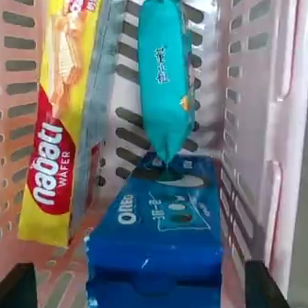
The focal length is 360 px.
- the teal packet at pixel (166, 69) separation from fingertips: 5.8 inches
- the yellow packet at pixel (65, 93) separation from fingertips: 4.4 inches
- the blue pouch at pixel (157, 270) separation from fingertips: 0.3 inches
